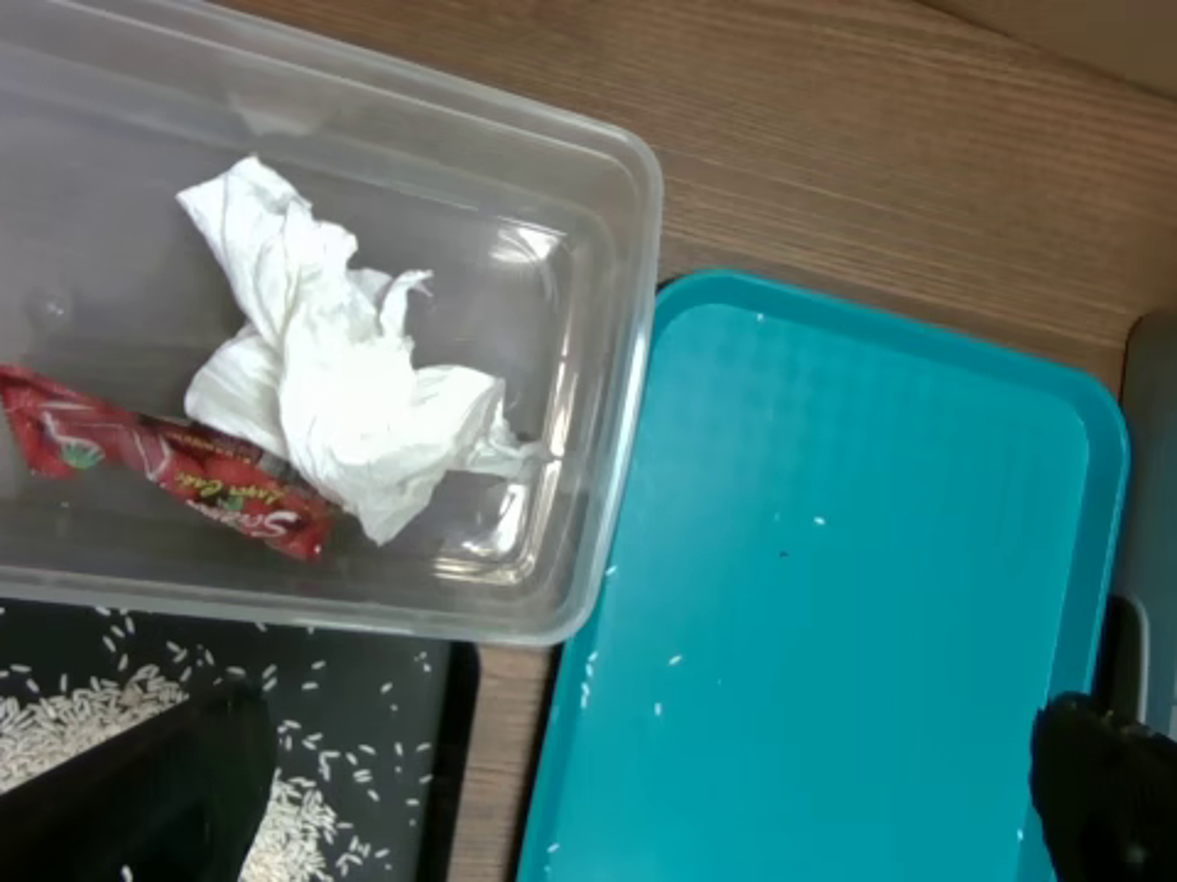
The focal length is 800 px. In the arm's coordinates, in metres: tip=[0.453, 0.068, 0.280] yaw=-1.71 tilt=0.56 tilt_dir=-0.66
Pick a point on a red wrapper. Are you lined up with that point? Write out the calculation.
Red wrapper: at (74, 432)
Where the gripper would land: (473, 530)
Gap right in the picture ≈ -0.151 m
Gap up in the picture ≈ 0.041 m
Picture right, in the arm's axes = (cos(yaw), sin(yaw)) = (cos(-1.71), sin(-1.71)) = (-0.139, -0.990)
Picture up, in the arm's axes = (-sin(yaw), cos(yaw)) = (0.990, -0.139)
Move = gap right × picture right + gap up × picture up = -0.151 × (-0.139, -0.990) + 0.041 × (0.990, -0.139) = (0.062, 0.144) m
Target = tip + move = (0.453, 0.068) + (0.062, 0.144) = (0.515, 0.212) m
Length of the move = √(0.062² + 0.144²) = 0.157 m
Lined up (within 0.02 m)? 0.157 ≥ 0.02, so no
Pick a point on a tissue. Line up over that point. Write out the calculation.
Tissue: at (307, 388)
Where the gripper would land: (473, 530)
Gap right in the picture ≈ -0.066 m
Gap up in the picture ≈ 0.059 m
Picture right, in the arm's axes = (cos(yaw), sin(yaw)) = (cos(-1.71), sin(-1.71)) = (-0.139, -0.990)
Picture up, in the arm's axes = (-sin(yaw), cos(yaw)) = (0.990, -0.139)
Move = gap right × picture right + gap up × picture up = -0.066 × (-0.139, -0.990) + 0.059 × (0.990, -0.139) = (0.068, 0.057) m
Target = tip + move = (0.453, 0.068) + (0.068, 0.057) = (0.521, 0.125) m
Length of the move = √(0.068² + 0.057²) = 0.089 m
Lined up before moving (within 0.02 m)? 0.089 ≥ 0.02, so no
